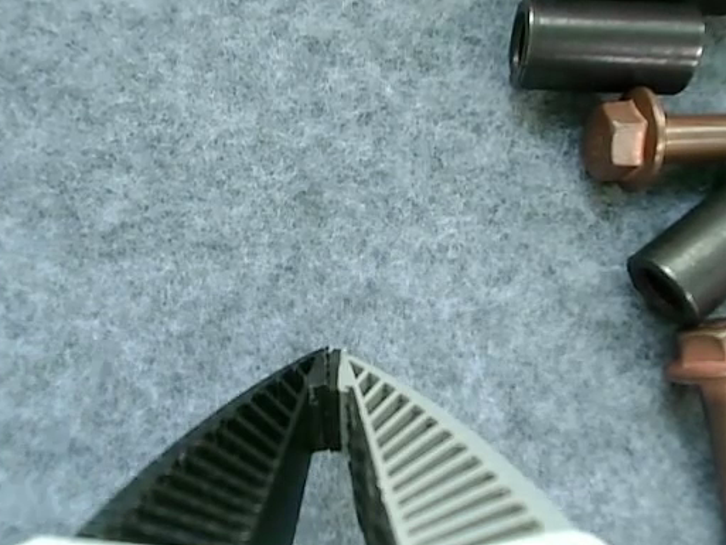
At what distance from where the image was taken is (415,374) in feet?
0.426

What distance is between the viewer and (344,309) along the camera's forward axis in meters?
0.130

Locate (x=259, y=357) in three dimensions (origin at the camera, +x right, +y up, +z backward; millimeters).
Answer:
(-21, -17, -129)

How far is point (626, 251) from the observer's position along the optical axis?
0.436 ft

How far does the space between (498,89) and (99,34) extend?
82mm

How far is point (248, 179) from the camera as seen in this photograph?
13.0 centimetres

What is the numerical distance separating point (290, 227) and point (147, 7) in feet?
0.176

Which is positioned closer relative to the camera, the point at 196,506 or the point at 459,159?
the point at 196,506

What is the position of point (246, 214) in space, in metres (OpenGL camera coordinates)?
(-0.024, 0.012, -0.130)

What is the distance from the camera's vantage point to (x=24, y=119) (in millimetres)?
129

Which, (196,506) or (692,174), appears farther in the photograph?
(692,174)

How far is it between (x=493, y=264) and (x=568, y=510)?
2.02 inches

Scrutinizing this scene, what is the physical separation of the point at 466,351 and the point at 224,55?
0.256 feet

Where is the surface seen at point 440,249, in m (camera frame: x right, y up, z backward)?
(0.016, 0.005, -0.131)

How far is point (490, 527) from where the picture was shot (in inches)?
3.21

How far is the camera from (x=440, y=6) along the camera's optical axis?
133 mm

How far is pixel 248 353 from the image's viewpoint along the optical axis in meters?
0.129

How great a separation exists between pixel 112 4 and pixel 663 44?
10.8cm

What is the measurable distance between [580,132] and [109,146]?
0.097 meters

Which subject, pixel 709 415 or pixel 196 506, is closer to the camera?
pixel 196 506

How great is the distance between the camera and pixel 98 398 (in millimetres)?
127
